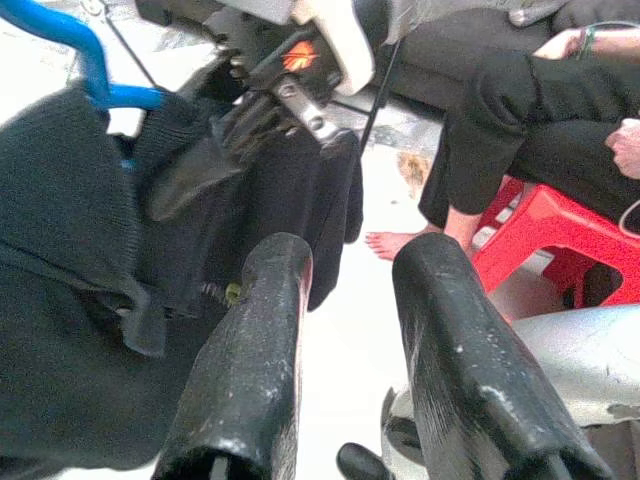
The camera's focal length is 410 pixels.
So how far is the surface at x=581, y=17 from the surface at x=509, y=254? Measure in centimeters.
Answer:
Just about 80.4 centimeters.
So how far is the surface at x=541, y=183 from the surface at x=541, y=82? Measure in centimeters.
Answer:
Just about 17.9 centimeters.
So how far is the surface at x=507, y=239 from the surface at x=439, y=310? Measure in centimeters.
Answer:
Just about 79.5 centimeters.
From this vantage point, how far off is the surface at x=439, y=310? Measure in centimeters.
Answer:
Somewhere near 7.0 centimeters.
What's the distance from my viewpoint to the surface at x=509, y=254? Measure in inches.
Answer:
The depth is 31.4 inches.
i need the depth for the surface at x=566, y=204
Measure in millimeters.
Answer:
It's about 720 millimeters away.
